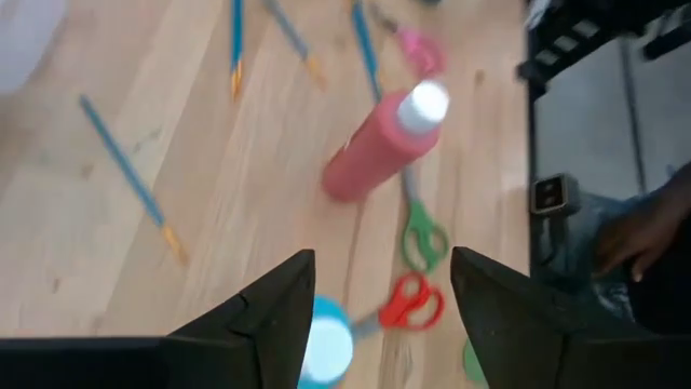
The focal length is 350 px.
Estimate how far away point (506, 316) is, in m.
0.074
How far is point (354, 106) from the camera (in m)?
0.399
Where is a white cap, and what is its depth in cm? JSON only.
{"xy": [423, 107], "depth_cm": 22.0}
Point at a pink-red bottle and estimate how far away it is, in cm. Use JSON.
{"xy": [396, 135], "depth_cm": 23.6}
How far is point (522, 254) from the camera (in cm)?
42.9
